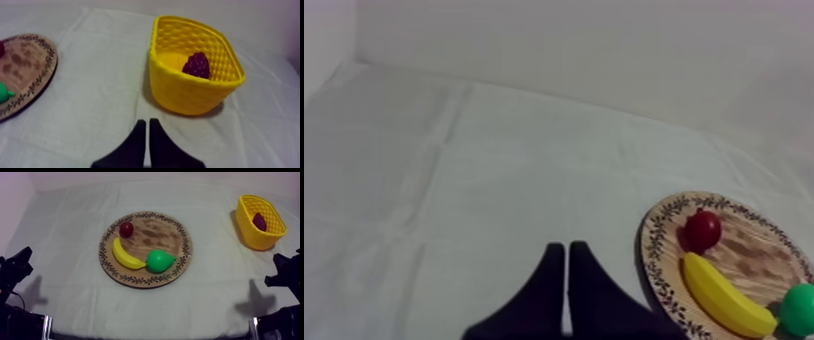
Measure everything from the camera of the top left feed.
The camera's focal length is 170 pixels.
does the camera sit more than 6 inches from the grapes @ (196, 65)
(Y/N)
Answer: Y.
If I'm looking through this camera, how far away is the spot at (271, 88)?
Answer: It's 0.471 meters away.
